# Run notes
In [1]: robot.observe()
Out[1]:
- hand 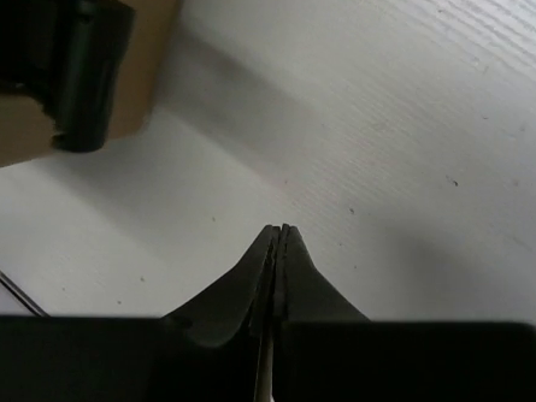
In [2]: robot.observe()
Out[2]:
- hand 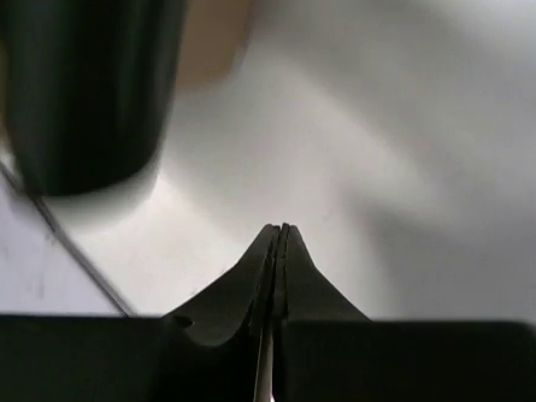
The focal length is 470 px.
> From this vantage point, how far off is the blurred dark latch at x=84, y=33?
0.052 m
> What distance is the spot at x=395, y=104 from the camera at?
0.182 m
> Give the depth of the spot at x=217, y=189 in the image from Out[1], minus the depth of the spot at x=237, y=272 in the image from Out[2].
0.214 m
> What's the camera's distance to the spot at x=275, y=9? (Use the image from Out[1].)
0.271 m
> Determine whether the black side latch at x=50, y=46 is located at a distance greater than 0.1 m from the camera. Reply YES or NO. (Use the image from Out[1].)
YES
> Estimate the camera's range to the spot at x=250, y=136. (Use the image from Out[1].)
0.298 m
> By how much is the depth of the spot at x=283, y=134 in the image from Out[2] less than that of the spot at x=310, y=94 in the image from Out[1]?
0.056 m
